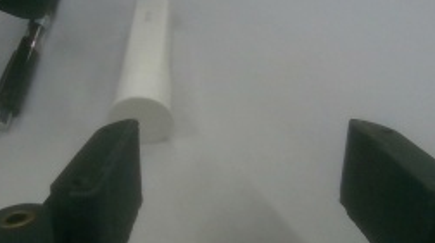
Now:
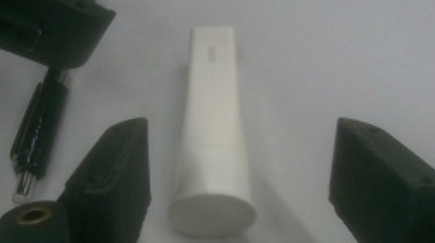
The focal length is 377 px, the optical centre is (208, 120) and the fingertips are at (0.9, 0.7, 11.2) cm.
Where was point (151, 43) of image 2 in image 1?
[106, 20]
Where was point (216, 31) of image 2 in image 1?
[153, 1]
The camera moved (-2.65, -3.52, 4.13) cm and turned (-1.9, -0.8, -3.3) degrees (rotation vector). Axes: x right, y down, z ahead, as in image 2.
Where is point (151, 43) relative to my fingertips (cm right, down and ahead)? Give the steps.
In image 1: (106, 20)
Lens distortion: small
With the camera's turn undone = (106, 20) rotated by (1.9, 0.8, 3.3) degrees = (117, 1)
Shift in y = 1 − 43 = -42 px
Pixels from centre = 1 − 120 = -119 px
Depth = (focal length × move down − pixels from centre × move ahead) ÷ shift = (377 × (-3.52) − (-119) × 4.13) ÷ (-42) = (-1327.04 − (-491.47)) ÷ (-42) = -835.57 ÷ (-42) = 19.9 cm
Right of the camera = (x − centre x) × depth ÷ focal length = (151 − 208) × 19.9 ÷ 377 = -3.0 cm
Down from the camera = (y − centre y) × depth ÷ focal length = (43 − 120) × 19.9 ÷ 377 = -4.1 cm
Offset = (right, down, depth) − fingertips = (-3.0, -4.1, 19.9) − (0.9, 0.7, 11.2) = (-3.9, -4.8, 8.7) cm
Would the fingertips close on that exact spot? no
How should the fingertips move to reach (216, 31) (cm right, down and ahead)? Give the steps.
In image 1: (153, 1)
Lens distortion: small
With the camera's turn undone = (153, 1) rotated by (1.9, 0.8, 3.3) degrees = (165, -16)
Shift in x = 165 − 216 = -51 px
Pixels from centre = 165 − 208 = -43 px
Depth = (focal length × move right − pixels from centre × move ahead) ÷ shift = (377 × (-2.65) − (-43) × 4.13) ÷ (-51) = (-999.05 − (-177.59)) ÷ (-51) = -821.46 ÷ (-51) = 16.1 cm
Right of the camera = (x − centre x) × depth ÷ focal length = (216 − 208) × 16.1 ÷ 377 = 0.3 cm
Down from the camera = (y − centre y) × depth ÷ focal length = (31 − 120) × 16.1 ÷ 377 = -3.8 cm
Offset = (right, down, depth) − fingertips = (0.3, -3.8, 16.1) − (0.9, 0.7, 11.2) = (-0.6, -4.5, 4.9) cm
Would the fingertips close on that exact spot? no
